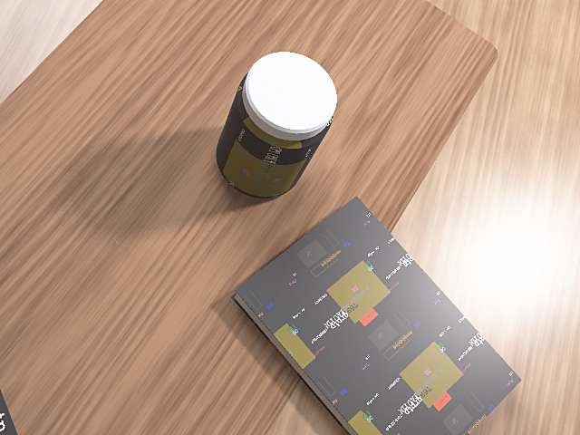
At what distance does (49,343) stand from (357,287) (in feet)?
0.791

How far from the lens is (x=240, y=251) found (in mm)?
705

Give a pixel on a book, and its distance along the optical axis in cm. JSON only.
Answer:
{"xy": [374, 333], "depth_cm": 68.7}

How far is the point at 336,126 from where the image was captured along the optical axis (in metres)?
0.776

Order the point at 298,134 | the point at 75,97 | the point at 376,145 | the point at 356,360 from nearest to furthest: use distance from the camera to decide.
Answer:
the point at 298,134 → the point at 356,360 → the point at 75,97 → the point at 376,145

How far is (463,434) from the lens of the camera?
67.2 centimetres

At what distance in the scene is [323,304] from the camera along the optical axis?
68.5 cm

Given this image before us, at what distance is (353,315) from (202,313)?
0.391ft

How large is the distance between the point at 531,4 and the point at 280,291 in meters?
0.435

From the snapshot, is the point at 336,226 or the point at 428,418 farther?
the point at 336,226

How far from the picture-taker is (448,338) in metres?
0.701

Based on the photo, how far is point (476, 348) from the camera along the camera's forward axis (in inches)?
27.70

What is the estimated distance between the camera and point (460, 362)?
0.695 meters

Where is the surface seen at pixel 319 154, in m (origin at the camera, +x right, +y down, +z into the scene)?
(0.026, -0.055, 0.760)

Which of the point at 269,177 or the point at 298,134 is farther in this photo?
the point at 269,177

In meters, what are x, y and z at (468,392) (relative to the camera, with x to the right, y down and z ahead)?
(0.141, 0.138, 0.687)

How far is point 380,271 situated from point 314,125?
146 millimetres

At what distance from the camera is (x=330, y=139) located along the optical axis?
769 millimetres
